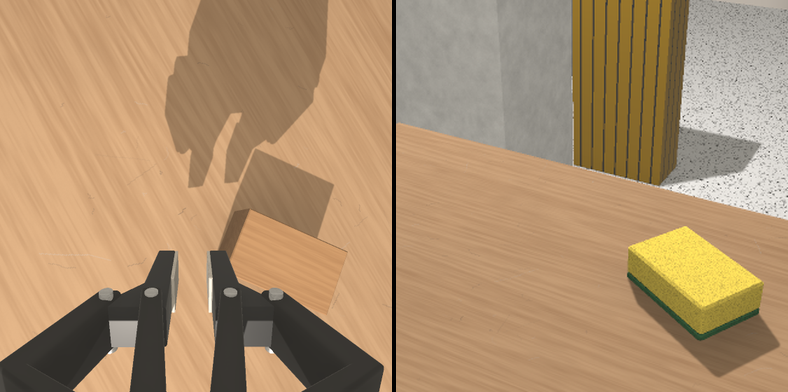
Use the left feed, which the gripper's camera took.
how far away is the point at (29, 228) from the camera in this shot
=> roughly 16.4 cm
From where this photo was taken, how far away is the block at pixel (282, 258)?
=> roughly 14.5 cm
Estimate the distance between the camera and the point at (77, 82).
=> roughly 17.7 cm
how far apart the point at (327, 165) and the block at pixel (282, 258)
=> roughly 8.5 cm
